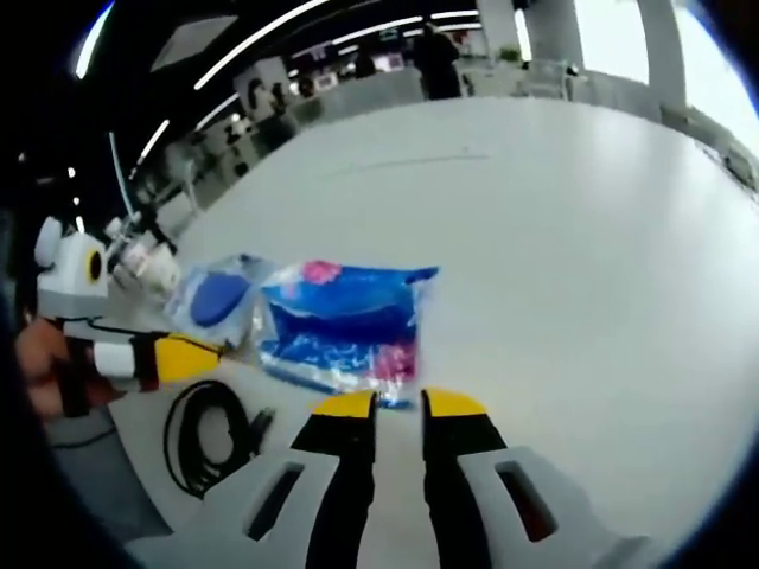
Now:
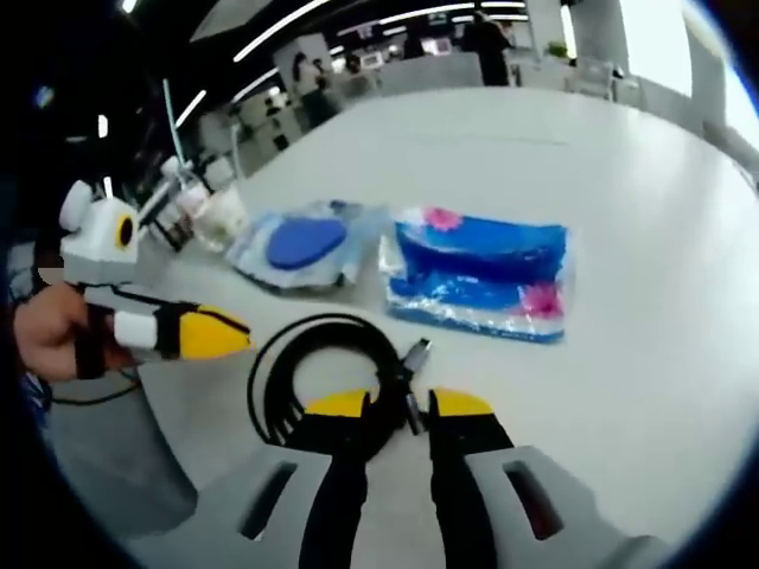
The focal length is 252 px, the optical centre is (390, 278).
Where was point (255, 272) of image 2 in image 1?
[183, 327]
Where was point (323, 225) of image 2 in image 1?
[231, 281]
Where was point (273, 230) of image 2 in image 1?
[198, 286]
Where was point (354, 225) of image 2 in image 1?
[255, 280]
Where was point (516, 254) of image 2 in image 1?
[364, 315]
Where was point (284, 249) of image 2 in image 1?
[202, 306]
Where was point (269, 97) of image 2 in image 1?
[230, 124]
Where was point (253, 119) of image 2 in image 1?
[216, 146]
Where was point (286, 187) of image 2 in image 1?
[219, 235]
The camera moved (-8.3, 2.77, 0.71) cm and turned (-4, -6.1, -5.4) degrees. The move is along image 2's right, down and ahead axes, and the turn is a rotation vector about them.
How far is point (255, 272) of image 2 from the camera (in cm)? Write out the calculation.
Match in image 1: (183, 327)
Lens distortion: too large to triangulate
Depth ≈ 24.7 cm
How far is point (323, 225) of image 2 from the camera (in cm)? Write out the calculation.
Match in image 1: (231, 281)
Lens distortion: too large to triangulate
Depth ≈ 26.3 cm
